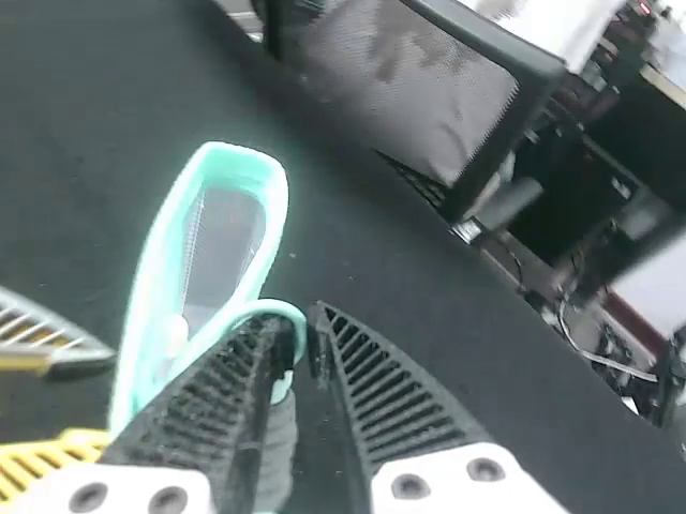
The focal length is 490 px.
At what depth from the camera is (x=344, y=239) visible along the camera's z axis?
469mm

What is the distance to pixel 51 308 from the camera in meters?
0.323

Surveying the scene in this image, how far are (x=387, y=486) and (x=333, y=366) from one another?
36 millimetres

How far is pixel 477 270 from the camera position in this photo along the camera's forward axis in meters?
0.513

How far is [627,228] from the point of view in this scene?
1.880 m

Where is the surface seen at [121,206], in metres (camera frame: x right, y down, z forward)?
(-0.175, -0.036, 0.397)

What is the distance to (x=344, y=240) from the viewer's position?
46.8 centimetres

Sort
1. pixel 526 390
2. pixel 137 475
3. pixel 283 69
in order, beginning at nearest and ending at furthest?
pixel 137 475 → pixel 526 390 → pixel 283 69

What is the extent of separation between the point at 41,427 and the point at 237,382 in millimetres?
249

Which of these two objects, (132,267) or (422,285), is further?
(422,285)

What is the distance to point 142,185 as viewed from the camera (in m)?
0.418

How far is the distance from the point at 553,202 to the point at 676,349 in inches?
29.39

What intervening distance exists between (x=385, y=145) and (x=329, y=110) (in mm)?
185

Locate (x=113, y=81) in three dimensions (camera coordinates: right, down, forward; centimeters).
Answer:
(-22.4, -16.8, 48.9)

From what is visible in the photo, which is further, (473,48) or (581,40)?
(581,40)

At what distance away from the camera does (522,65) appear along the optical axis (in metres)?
0.506

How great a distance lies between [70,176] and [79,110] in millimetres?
87

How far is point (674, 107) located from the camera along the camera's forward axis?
1.547 metres

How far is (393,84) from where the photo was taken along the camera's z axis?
0.686 m

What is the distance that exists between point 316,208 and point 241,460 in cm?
40.5

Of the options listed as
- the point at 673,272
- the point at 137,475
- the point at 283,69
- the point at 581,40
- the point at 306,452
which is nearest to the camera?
the point at 137,475

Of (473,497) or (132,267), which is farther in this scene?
(132,267)

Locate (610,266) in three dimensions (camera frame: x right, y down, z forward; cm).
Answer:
(107.9, 6.4, 193.0)
